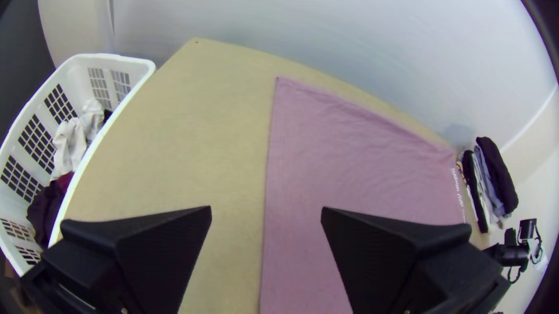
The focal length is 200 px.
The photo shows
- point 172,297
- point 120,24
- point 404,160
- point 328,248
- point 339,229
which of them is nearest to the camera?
point 172,297

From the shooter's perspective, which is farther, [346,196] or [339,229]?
[346,196]

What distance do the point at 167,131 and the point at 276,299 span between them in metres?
0.286

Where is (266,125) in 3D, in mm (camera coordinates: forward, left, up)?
(337, -3, 59)

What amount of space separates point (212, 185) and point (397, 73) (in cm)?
60.6

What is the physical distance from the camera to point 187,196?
24.7 cm

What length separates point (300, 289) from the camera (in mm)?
216

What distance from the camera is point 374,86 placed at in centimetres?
54.1

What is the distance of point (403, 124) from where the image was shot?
0.461m

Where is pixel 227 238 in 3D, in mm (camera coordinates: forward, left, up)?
(233, 46, -96)

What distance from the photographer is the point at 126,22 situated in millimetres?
433

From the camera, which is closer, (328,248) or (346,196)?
(328,248)

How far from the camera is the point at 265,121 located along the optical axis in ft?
1.119

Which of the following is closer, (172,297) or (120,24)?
(172,297)

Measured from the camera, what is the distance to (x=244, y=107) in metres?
0.347

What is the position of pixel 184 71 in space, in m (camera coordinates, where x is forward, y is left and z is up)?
(0.368, 0.170, 0.188)

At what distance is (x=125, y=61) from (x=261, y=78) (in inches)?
13.87

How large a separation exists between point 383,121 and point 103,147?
59.3 cm

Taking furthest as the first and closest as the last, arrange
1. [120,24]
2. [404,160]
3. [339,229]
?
[120,24]
[404,160]
[339,229]

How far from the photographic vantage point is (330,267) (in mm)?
238

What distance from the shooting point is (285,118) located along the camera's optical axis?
1.166 ft

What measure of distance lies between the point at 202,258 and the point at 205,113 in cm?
22.7

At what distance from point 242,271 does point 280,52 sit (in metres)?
0.547
